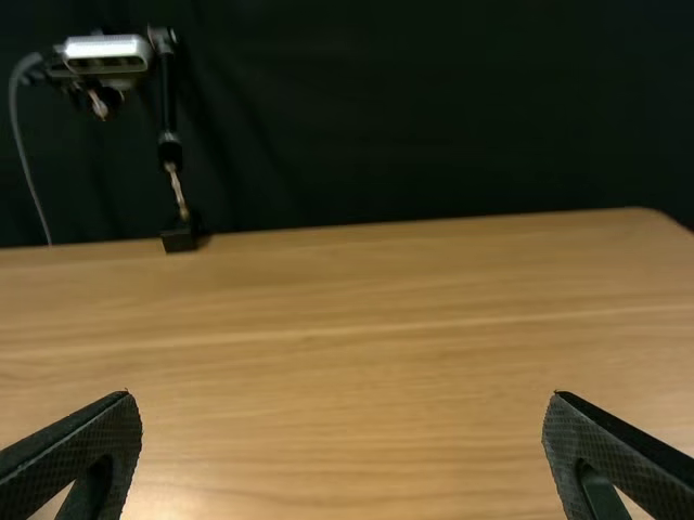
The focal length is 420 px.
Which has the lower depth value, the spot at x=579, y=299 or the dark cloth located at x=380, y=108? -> The spot at x=579, y=299.
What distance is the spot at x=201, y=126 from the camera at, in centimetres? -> 69.0 cm.
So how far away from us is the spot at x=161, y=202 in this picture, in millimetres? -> 742 mm.
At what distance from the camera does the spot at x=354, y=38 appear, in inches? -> 23.7 in.
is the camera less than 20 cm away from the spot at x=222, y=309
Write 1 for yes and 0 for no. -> 0
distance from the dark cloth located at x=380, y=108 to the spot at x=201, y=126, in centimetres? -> 29.3 cm.
